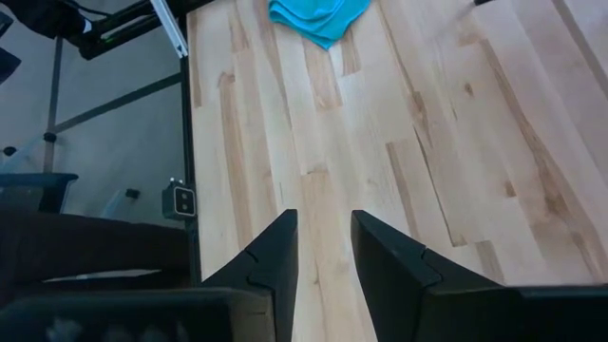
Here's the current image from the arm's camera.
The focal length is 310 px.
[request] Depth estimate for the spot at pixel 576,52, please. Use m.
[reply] 0.393 m
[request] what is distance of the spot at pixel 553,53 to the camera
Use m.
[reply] 0.401 m
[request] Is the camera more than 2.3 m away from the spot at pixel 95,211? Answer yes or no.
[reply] no
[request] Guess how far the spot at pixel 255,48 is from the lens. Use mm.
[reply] 569 mm
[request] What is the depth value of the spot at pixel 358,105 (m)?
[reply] 0.472 m
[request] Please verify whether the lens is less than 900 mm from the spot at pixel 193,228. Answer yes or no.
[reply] yes
